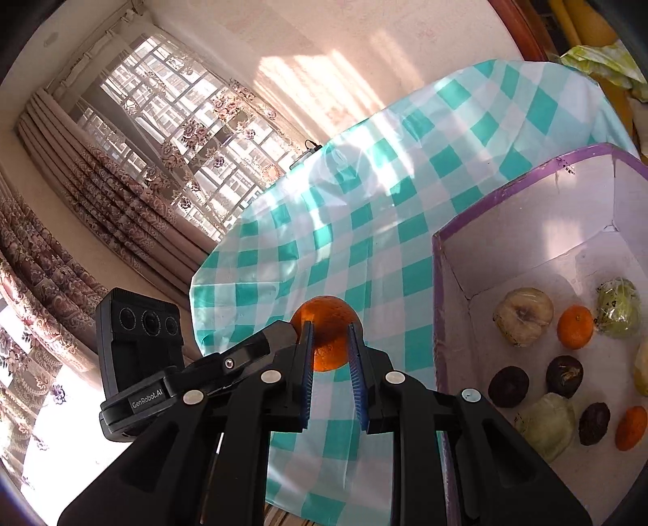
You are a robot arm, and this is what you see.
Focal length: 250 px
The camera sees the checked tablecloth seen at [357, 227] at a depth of 56cm.
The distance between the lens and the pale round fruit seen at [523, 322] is 18cm.
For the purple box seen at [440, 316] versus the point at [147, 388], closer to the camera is the point at [147, 388].
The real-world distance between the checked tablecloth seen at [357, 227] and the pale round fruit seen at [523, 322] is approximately 42cm.
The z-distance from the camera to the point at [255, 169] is 137cm.
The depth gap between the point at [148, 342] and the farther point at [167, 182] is 89cm.
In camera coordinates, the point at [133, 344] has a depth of 14cm.
